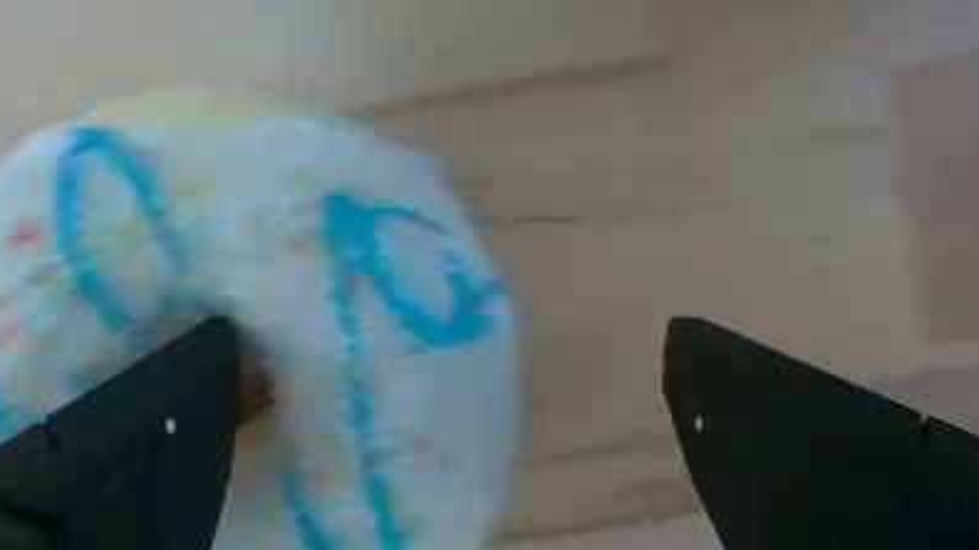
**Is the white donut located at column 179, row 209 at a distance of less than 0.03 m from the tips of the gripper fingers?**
no

